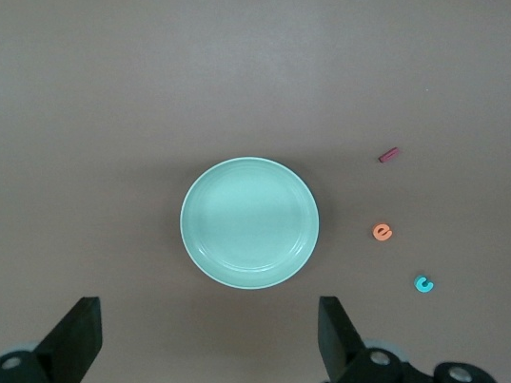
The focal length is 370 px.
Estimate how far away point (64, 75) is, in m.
0.528
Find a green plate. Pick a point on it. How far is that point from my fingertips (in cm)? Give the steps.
Where the fingertips would meet: pixel (211, 304), depth ≈ 16.4 cm
Green plate: pixel (248, 213), depth ≈ 54.5 cm
Forward = object depth - fingertip depth = 54.5 - 16.4 = 38.1 cm
Right of the fingertips ≈ 3.2 cm
Down from the fingertips ≈ 0.8 cm
Straight-line distance = sqrt(forward^2 + right^2 + down^2) = sqrt(38.1^2 + 3.2^2 + 0.8^2) = 38.2 cm
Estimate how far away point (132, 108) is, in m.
0.531
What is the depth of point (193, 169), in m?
0.542
